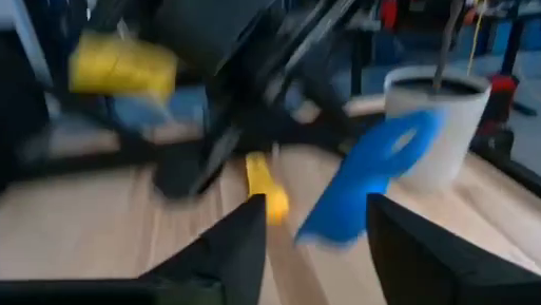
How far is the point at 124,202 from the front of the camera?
1.627 ft

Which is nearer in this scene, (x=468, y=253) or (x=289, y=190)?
(x=468, y=253)

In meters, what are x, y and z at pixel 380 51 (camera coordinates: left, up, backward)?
(-1.105, 1.018, -3.371)

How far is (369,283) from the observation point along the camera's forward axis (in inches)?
13.37

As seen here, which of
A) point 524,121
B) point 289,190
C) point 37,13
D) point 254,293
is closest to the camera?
point 254,293

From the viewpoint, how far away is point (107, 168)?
570 millimetres

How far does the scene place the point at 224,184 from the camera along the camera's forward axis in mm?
518

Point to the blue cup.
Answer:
(367, 186)

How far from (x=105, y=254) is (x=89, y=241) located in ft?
0.13

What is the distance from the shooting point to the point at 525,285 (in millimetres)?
43

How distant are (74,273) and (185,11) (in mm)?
354

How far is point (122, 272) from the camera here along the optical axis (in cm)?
37.8

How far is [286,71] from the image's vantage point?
0.19 meters

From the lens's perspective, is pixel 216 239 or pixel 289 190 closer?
pixel 216 239

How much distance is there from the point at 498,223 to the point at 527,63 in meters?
4.44

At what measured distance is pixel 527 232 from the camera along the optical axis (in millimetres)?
380

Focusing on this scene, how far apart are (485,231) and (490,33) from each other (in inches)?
149.41

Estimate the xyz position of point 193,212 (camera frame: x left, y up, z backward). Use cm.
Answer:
(10.2, -8.0, -46.2)
